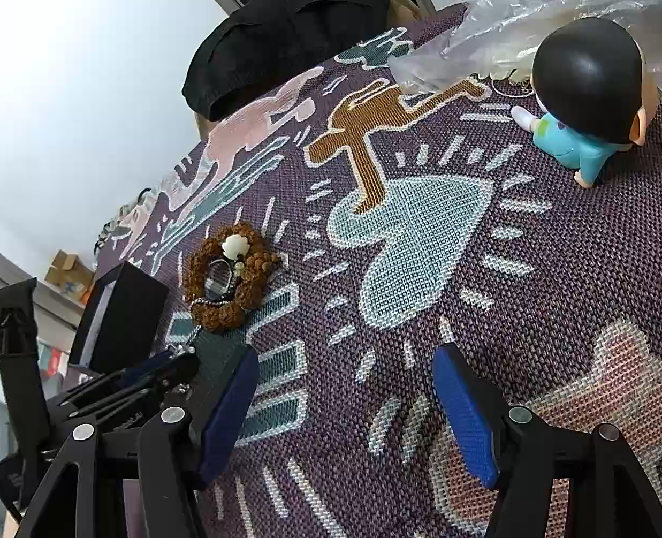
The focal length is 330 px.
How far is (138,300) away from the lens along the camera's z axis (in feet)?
0.94

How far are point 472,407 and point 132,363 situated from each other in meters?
0.30

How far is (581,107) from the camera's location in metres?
0.10

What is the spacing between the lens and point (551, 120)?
0.14 metres

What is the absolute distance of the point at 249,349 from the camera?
11.2 centimetres

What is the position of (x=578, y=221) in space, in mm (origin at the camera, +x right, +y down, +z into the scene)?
(124, -23, 130)

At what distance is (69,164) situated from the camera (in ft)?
4.92

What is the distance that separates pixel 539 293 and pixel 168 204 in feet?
1.70

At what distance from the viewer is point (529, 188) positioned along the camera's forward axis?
15.8 cm

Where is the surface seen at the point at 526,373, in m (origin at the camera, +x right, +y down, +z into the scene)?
(0.081, 0.044, 0.115)

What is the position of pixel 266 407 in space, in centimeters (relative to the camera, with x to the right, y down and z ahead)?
(-3.9, 8.2, 18.1)

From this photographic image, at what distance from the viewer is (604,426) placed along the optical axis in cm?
5.9

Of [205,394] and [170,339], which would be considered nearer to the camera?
[205,394]

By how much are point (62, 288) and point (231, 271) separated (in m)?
2.78

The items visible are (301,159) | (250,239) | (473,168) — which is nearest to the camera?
(473,168)

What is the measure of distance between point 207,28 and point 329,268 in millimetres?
1631

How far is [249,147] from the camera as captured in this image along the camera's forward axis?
1.336ft

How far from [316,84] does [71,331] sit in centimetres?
316.8

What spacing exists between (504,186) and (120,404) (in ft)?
0.81

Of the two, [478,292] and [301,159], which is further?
[301,159]

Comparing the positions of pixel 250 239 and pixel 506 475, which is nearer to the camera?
pixel 506 475

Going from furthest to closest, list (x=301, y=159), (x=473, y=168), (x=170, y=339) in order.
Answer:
1. (x=301, y=159)
2. (x=170, y=339)
3. (x=473, y=168)

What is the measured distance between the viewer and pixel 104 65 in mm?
1167
